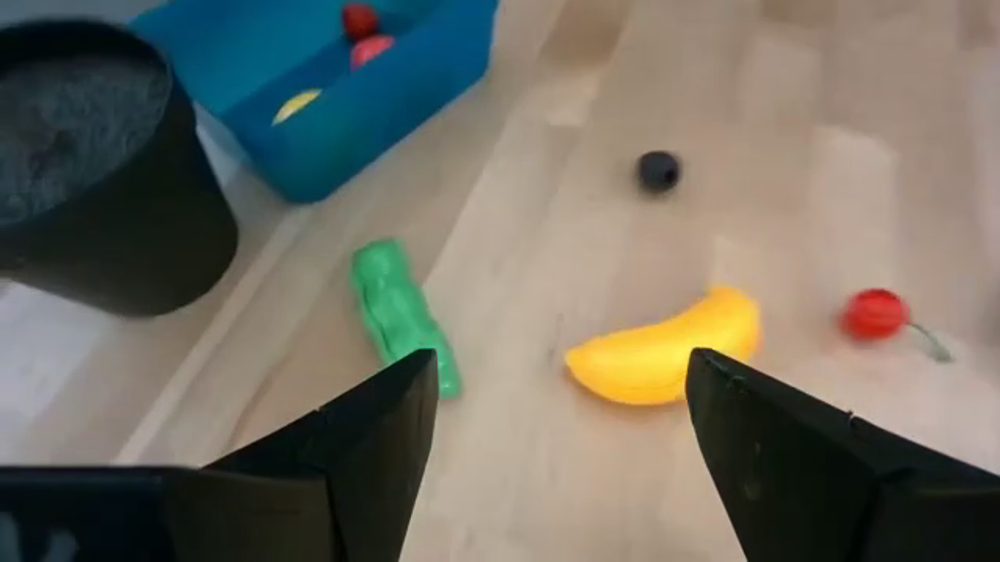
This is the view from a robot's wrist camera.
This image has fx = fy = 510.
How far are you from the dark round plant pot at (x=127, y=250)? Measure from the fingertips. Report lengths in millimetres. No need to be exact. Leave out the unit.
195
